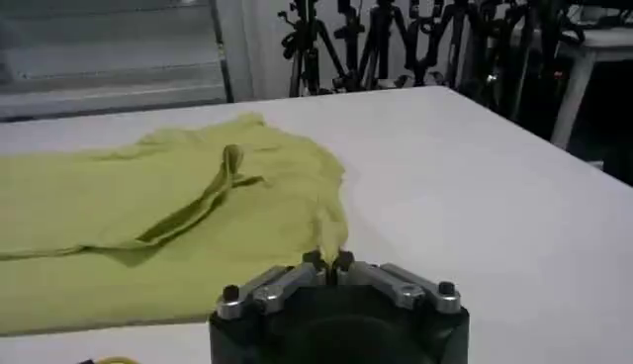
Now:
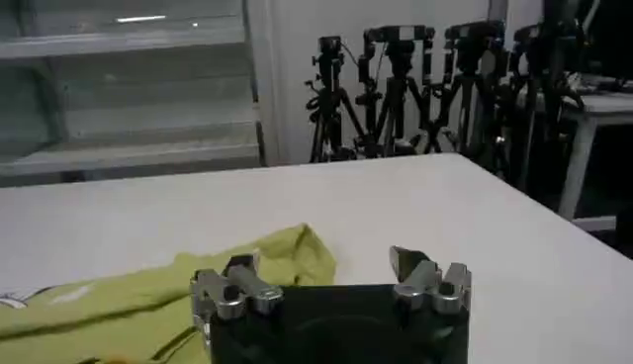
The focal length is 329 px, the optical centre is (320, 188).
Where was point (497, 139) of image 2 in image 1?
[489, 79]
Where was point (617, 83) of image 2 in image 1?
[619, 17]
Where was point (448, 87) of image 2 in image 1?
[438, 21]
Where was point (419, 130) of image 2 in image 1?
[405, 69]
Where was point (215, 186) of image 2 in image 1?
[163, 124]
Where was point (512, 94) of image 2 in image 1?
[507, 29]
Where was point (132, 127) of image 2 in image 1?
[85, 68]
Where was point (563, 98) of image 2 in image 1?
[563, 31]
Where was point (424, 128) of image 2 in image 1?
[410, 67]
